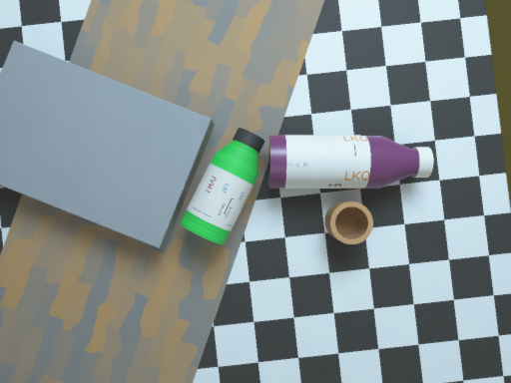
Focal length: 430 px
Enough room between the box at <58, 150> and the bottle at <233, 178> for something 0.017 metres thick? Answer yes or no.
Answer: no
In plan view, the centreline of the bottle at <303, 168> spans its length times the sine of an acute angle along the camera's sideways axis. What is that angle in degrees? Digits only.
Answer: 88
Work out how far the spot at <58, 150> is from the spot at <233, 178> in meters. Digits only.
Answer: 0.172
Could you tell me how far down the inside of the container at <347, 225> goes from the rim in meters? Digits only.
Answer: 0.034
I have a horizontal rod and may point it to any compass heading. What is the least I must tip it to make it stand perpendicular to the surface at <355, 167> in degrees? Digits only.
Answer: 75
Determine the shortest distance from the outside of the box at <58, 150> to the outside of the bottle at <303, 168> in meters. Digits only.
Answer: 0.059
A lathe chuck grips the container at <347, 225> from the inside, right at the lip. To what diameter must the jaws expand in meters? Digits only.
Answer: 0.031
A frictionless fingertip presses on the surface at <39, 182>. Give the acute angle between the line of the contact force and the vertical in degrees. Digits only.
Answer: 0
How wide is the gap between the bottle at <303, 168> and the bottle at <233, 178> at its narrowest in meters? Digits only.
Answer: 0.005
